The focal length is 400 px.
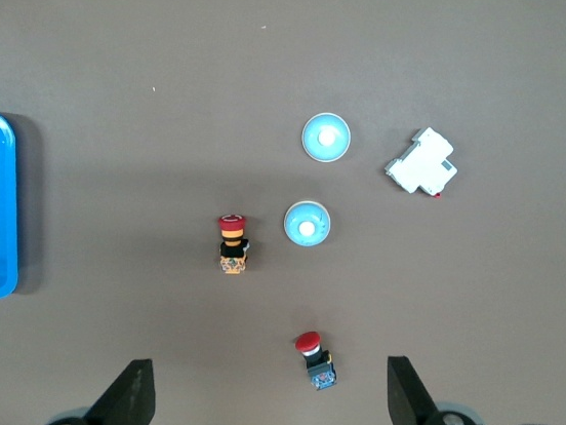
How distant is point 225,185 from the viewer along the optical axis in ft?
1.829

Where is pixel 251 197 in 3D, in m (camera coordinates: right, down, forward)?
(-0.043, -0.020, 0.558)

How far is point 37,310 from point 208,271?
0.912ft

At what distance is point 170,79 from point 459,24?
38.1 centimetres

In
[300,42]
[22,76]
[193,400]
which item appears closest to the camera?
[300,42]

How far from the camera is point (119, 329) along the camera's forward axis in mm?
609

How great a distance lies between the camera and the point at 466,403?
0.589 metres

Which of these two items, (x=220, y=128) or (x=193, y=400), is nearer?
(x=220, y=128)

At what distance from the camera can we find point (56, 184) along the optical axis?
575 mm

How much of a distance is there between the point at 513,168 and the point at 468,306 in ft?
0.666

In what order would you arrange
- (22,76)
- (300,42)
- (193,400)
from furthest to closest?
(193,400), (22,76), (300,42)

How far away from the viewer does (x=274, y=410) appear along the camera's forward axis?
0.614 m

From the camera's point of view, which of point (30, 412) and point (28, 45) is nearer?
point (28, 45)

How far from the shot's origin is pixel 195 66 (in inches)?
20.95

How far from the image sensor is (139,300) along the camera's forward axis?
0.598m

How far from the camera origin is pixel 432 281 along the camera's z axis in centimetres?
55.9

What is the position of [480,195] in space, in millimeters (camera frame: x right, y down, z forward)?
(270, -23, 532)

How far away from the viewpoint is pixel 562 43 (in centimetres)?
49.0

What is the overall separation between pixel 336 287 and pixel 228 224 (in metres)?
0.182

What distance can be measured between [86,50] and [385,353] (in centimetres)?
59.7

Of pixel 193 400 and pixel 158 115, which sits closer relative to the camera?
pixel 158 115

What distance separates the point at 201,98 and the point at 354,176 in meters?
0.231

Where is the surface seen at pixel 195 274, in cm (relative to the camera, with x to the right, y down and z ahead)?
(-12.8, 9.1, 58.4)
